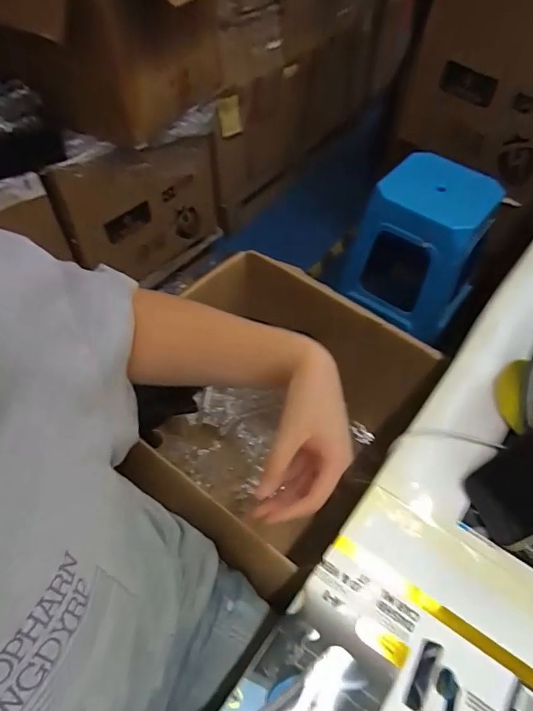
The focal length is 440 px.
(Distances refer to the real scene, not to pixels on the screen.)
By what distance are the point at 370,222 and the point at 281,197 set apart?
664mm

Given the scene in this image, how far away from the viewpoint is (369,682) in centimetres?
30.1

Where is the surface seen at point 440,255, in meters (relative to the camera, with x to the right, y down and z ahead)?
(0.465, -0.248, 1.201)

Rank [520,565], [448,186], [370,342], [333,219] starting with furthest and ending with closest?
[333,219] > [448,186] > [370,342] > [520,565]

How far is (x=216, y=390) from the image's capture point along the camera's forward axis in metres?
0.82

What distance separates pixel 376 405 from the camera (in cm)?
78.6

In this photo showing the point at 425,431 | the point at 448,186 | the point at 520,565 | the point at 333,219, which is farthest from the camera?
the point at 333,219

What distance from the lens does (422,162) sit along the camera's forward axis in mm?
1286

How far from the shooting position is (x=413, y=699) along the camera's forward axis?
0.963ft

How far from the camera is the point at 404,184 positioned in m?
1.25

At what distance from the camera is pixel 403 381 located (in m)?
0.72

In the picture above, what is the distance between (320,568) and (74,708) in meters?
0.20

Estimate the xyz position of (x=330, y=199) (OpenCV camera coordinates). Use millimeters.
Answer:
(254, -572, 1795)

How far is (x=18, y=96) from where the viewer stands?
109.9cm

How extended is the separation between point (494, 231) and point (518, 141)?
231 mm

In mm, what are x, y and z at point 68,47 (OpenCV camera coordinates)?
(-439, -668, 1116)

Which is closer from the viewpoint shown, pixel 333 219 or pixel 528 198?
pixel 528 198

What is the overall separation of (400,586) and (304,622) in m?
0.09

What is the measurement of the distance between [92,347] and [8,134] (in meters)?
1.09

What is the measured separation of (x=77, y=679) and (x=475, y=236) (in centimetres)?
122.7

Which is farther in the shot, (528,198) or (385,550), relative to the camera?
(528,198)

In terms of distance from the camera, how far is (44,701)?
206 mm
